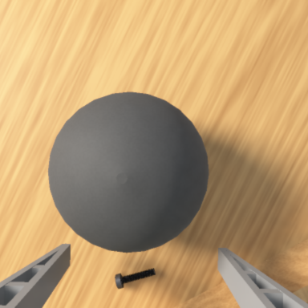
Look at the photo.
Q: So how far is the spot at (25,227) from the ball located at (128,171)?
(A) 0.15 m
(B) 0.10 m
A: B
Q: Which is at less depth: the ball located at (128,171) or the bolt located at (132,277)?
(A) the ball
(B) the bolt
A: A
Q: how far is the bolt located at (132,277) from the spot at (96,70) in real life
(A) 0.11 m
(B) 0.04 m
(C) 0.07 m
A: A
Q: distance camera the spot at (53,64)
(A) 0.15 m
(B) 0.11 m
A: A
Q: i need the depth for the spot at (25,227)
(A) 0.03 m
(B) 0.16 m
(C) 0.07 m
(D) 0.02 m
A: B
Q: How far from the camera would you say the spot at (213,274) is?
(A) 0.16 m
(B) 0.05 m
(C) 0.28 m
(D) 0.09 m
A: A
Q: Straight-line distance, the spot at (220,93) to the spot at (213,274)?
(A) 0.05 m
(B) 0.19 m
(C) 0.10 m
A: C
Q: Say the depth of the spot at (232,96).
(A) 0.16 m
(B) 0.09 m
A: A
